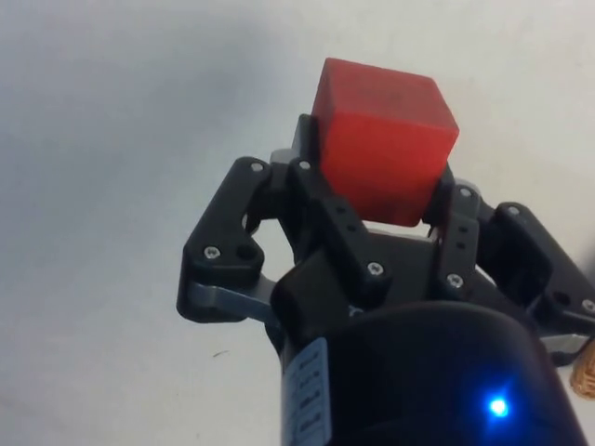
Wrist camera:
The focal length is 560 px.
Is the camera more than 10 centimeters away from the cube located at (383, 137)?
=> yes
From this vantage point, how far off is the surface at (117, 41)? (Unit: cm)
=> 33.8 centimeters or so.
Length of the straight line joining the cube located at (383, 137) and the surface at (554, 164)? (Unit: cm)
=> Close to 29.5 centimeters.
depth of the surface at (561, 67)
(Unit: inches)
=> Its depth is about 15.0 inches.
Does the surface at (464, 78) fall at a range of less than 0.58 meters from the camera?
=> yes
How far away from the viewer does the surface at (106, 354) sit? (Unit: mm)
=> It's about 501 millimeters away.
